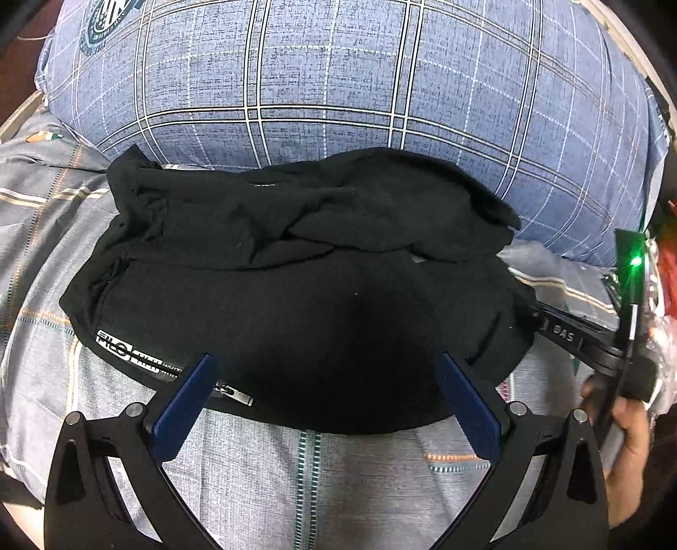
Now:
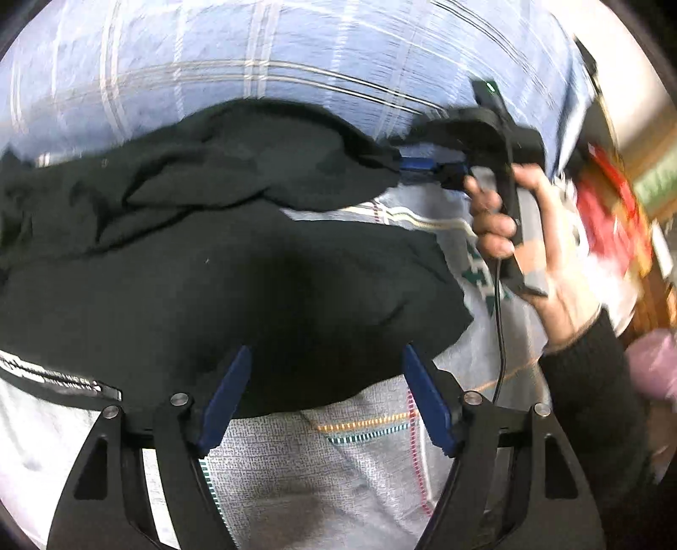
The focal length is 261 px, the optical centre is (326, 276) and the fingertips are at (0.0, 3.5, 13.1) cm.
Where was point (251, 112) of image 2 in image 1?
[392, 162]
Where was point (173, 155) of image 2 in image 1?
[332, 196]
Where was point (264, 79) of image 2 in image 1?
[404, 133]
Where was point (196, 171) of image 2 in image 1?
[352, 214]
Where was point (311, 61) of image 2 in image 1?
[445, 120]
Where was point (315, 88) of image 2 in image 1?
[448, 146]
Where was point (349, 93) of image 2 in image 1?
[476, 153]
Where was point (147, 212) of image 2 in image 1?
[300, 244]
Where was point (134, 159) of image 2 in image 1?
[295, 194]
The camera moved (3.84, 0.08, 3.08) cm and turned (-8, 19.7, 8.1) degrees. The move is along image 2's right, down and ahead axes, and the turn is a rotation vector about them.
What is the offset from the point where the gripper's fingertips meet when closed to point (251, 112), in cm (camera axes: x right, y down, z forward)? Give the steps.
Match in image 1: (392, 162)
Lens distortion: too large to triangulate
Estimated depth ≈ 21.8 cm
Right of the camera ≈ -7.5 cm
Down from the camera ≈ -16.6 cm
From the fingertips = (right, down, depth) - fingertips = (-7.5, -16.6, 21.8) - (0.0, 3.5, 13.1) = (-7.5, -20.1, 8.7) cm
Is that point where the fingertips would close? no
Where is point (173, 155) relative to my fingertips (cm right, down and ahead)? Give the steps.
Match in image 1: (332, 196)
Lens distortion: too large to triangulate
Estimated depth ≈ 15.2 cm
Right of the camera ≈ -11.2 cm
Down from the camera ≈ -8.9 cm
From the fingertips = (right, down, depth) - fingertips = (-11.2, -8.9, 15.2) - (0.0, 3.5, 13.1) = (-11.2, -12.4, 2.1) cm
Is that point where the fingertips would close? no
